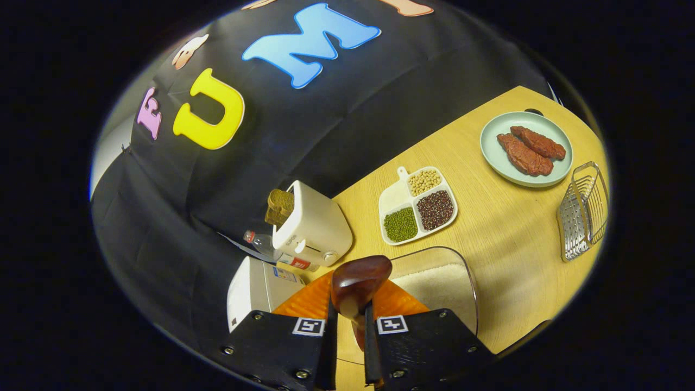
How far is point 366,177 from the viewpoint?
512 millimetres

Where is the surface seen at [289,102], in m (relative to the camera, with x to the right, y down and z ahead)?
(-0.179, -0.323, 0.421)

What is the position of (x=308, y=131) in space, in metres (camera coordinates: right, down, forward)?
(-0.128, -0.236, 0.491)

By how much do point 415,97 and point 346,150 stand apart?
29.6cm

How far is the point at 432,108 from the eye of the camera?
43.4 cm

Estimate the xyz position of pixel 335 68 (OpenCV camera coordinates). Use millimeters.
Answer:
(-42, -418, 358)

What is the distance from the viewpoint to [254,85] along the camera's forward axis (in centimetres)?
35.7

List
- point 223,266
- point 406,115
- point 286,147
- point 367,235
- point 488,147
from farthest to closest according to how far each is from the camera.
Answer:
1. point 223,266
2. point 286,147
3. point 406,115
4. point 367,235
5. point 488,147

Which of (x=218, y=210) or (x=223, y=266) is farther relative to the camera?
(x=223, y=266)

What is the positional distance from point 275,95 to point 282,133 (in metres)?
0.147

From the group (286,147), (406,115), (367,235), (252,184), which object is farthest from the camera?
(252,184)

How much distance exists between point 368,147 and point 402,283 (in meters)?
0.455

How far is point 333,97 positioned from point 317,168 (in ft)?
0.889

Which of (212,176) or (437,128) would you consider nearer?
(437,128)

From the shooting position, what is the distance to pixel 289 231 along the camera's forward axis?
0.324 metres

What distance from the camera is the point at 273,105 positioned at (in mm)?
417

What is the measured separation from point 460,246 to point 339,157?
1.523ft

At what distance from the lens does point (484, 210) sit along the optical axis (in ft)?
0.702

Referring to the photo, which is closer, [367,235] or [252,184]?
[367,235]

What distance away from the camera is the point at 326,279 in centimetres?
12.0

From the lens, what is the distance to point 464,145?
312 millimetres

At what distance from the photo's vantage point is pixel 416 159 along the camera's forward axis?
1.310 ft

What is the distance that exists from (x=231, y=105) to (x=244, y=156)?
21.9 centimetres
